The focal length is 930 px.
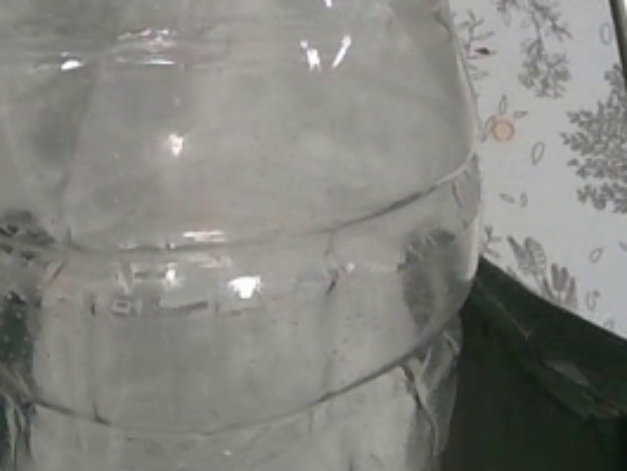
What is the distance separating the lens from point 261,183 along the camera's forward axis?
2.91 inches

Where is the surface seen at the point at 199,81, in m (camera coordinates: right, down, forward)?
(-0.009, -0.012, 0.073)

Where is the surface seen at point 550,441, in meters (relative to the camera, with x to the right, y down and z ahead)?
(0.021, 0.018, 0.088)

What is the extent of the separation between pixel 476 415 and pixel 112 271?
5.7 centimetres

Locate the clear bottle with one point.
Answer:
[178, 147]

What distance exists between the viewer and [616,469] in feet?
0.242

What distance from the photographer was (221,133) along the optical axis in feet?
0.240

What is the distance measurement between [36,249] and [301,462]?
3.0 centimetres

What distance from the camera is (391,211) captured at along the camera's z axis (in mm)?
79

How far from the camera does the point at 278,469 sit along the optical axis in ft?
0.275

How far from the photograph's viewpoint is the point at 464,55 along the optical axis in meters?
0.346

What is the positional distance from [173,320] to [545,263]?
27.6 centimetres

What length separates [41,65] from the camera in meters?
0.073

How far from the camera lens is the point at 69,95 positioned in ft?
0.240
